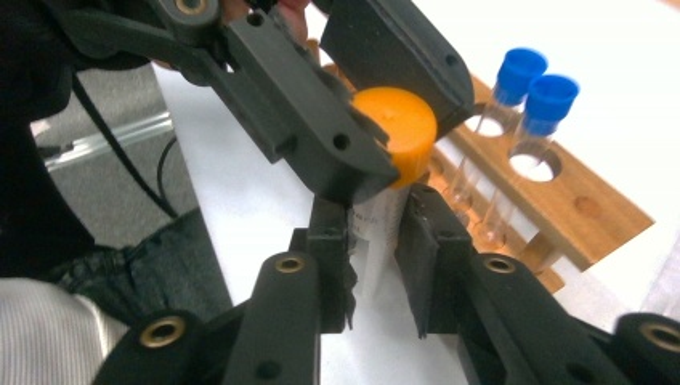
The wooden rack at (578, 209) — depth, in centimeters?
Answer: 13.8 centimeters
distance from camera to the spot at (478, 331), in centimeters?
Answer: 6.9 centimeters
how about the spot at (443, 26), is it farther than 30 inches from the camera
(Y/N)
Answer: N
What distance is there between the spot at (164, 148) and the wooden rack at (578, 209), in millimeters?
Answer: 1232 millimeters
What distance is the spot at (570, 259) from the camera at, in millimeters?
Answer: 134 millimeters
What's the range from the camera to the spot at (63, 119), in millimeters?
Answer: 1261 millimeters
